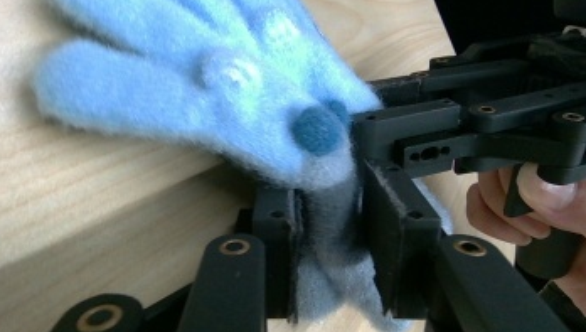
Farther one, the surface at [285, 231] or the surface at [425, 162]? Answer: the surface at [425, 162]
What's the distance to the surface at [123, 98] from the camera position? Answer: 76 mm
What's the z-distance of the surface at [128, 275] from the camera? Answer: 78 mm
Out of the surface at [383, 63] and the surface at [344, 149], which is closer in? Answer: the surface at [344, 149]
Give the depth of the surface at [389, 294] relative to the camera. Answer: 72 mm
